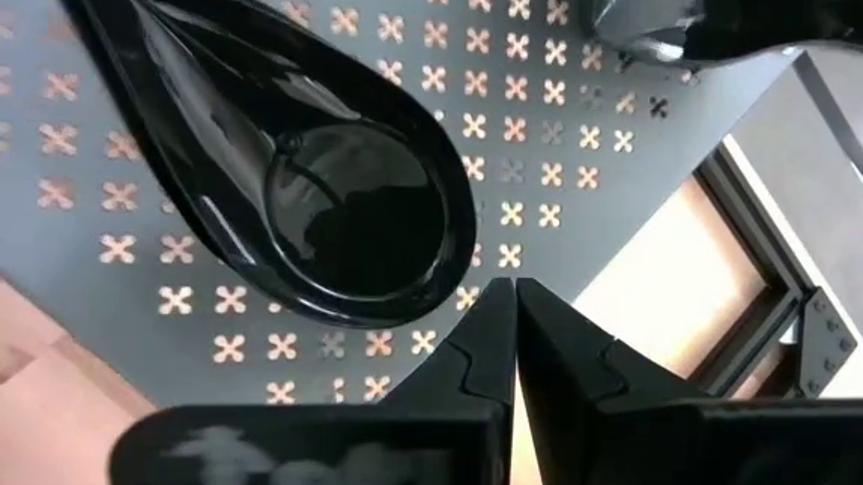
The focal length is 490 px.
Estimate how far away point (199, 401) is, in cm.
11.2
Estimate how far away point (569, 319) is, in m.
0.083
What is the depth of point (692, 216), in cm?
33.3
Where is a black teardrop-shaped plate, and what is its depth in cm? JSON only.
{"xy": [305, 162], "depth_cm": 11.3}
